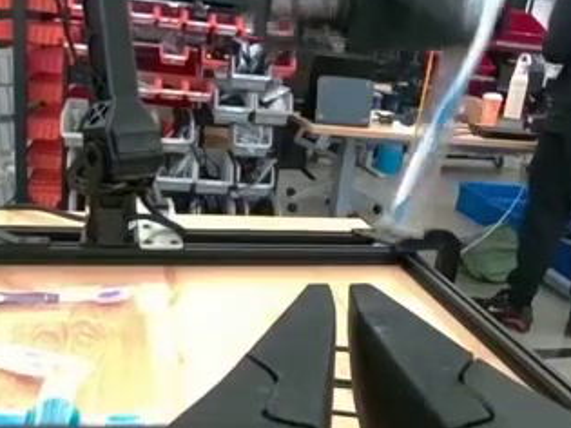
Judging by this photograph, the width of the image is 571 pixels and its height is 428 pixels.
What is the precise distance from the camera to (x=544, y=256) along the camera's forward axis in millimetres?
2289

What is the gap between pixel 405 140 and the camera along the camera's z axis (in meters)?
2.338

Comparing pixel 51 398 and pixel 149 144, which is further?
pixel 149 144

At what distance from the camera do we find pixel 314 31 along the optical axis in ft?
1.155

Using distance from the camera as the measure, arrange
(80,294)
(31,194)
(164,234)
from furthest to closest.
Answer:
(31,194), (164,234), (80,294)

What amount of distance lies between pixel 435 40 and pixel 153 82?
2.001 meters

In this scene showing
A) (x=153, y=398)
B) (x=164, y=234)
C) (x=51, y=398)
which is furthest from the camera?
(x=164, y=234)

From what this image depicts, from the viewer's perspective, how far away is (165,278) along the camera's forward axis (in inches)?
25.57

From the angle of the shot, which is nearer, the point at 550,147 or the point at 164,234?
the point at 164,234

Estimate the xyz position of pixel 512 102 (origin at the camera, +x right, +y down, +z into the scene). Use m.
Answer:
(1.171, -0.576, 3.010)

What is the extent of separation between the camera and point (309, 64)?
230.6cm

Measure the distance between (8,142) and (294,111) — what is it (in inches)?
51.00

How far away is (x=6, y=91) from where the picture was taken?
8.233ft

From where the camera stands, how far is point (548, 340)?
2432 millimetres

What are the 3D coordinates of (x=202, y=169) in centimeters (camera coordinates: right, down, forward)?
(-33.5, -17.9, 235.0)

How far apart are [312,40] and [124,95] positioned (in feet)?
1.058

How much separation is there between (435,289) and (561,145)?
5.559 feet

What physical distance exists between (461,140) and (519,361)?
6.786ft

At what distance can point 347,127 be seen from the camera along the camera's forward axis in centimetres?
231.5

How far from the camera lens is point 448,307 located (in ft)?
2.149

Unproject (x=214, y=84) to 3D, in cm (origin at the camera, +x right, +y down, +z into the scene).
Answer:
(-27.1, -49.8, 223.5)

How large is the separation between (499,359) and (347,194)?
2285 mm

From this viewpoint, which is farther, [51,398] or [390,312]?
[51,398]
